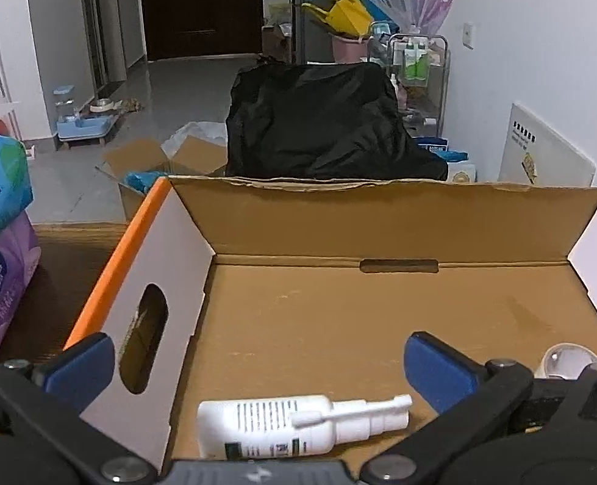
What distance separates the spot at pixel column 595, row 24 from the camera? 2.6 feet.
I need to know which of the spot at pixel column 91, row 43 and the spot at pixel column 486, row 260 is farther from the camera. The spot at pixel column 91, row 43.
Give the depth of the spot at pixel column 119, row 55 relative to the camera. 10.8 feet.
